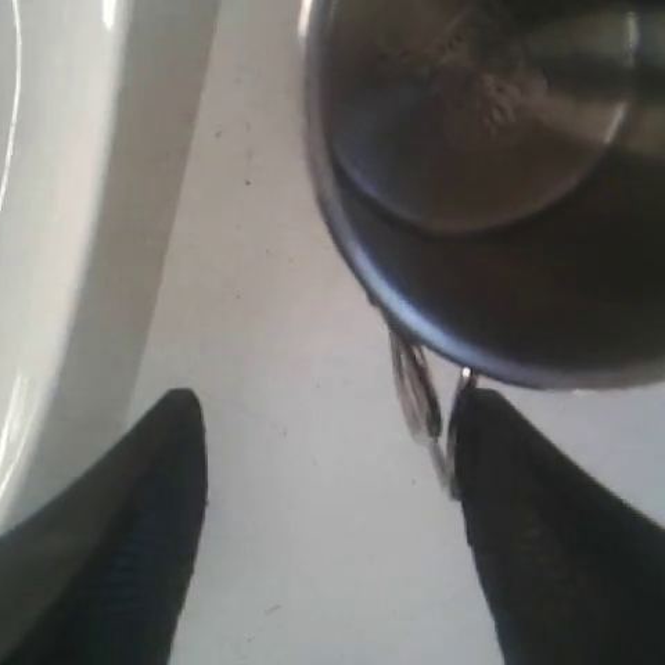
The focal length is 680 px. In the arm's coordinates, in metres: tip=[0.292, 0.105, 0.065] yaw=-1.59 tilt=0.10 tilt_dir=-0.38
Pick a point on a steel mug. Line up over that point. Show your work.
Steel mug: at (541, 182)
Going straight down, the gripper lands at: (318, 374)
Error right in the picture: about 0.048 m
Error up in the picture: about 0.050 m
Picture right, in the arm's axes = (cos(yaw), sin(yaw)) = (cos(-1.59), sin(-1.59)) = (-0.019, -1.000)
Picture up, in the arm's axes = (-sin(yaw), cos(yaw)) = (1.000, -0.019)
Move = error right * picture right + error up * picture up = 0.048 * (-0.019, -1.000) + 0.050 * (1.000, -0.019) = (0.049, -0.049) m
Goal = tip + move = (0.292, 0.105) + (0.049, -0.049) = (0.341, 0.056) m
Distance to move = sqrt(0.049^2 + (-0.049)^2) = 0.069 m
Lined up to begin with (within 0.02 m)? 0.069 >= 0.02, so no
